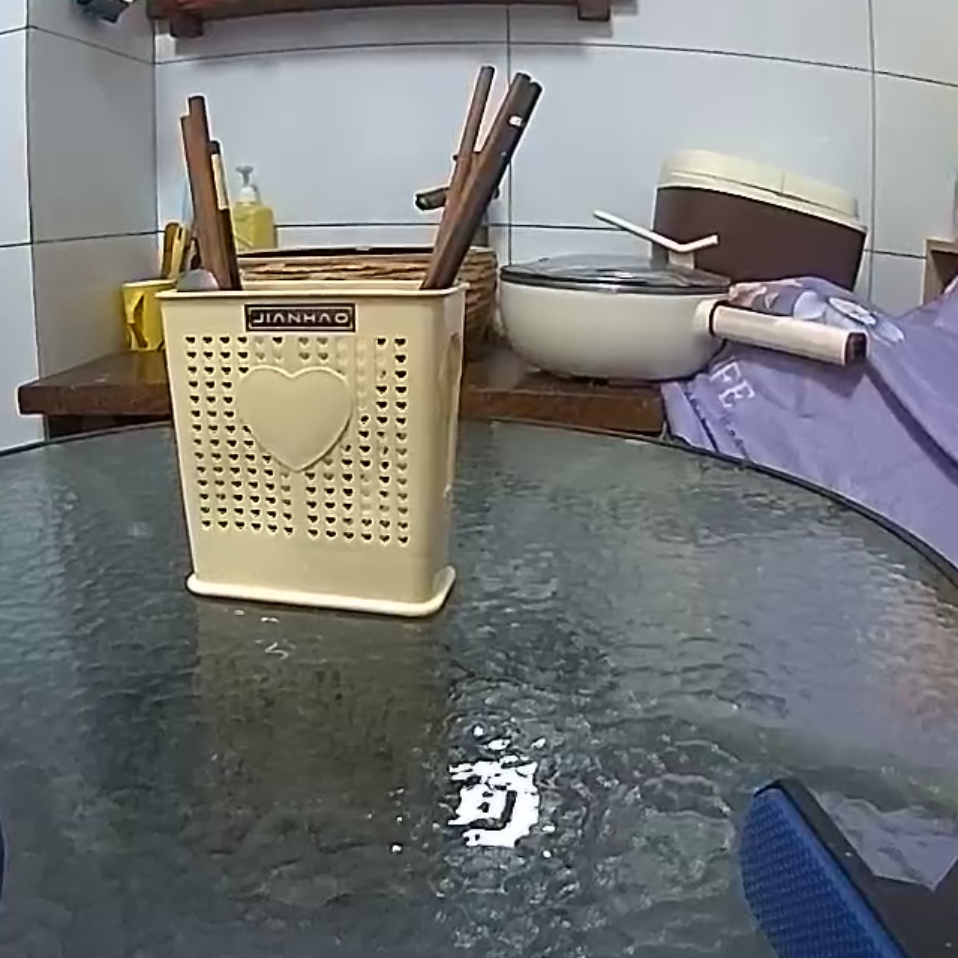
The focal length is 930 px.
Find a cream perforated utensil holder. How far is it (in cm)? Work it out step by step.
Location: (314, 402)
Edges: (307, 604), (312, 285)
Apparent size = sqrt((312 - 307)^2 + (604 - 285)^2) = 319 px
True size: about 15.6 cm
Distance = focal length * true size / apparent size = 930 * 15.6 / 319 = 45.5 cm
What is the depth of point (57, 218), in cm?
118.0
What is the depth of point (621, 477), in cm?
68.3
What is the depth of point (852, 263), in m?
1.099
